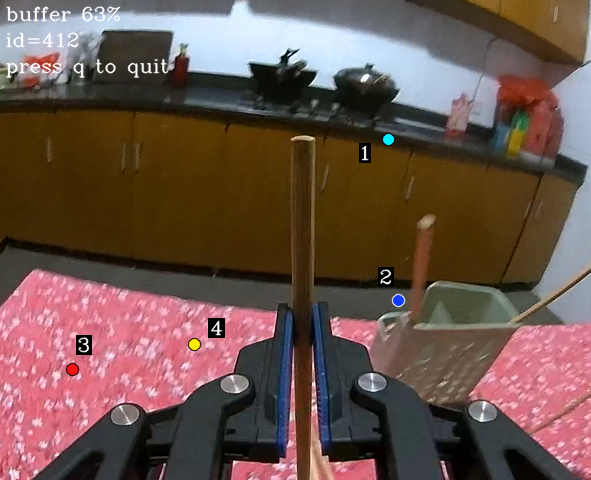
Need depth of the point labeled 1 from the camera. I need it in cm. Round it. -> 135cm.
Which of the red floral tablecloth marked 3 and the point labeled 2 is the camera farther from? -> The point labeled 2.
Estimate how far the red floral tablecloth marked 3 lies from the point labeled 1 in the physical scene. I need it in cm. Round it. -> 132cm.
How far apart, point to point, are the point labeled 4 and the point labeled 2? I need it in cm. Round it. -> 140cm.
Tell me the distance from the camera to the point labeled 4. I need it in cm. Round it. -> 39cm.
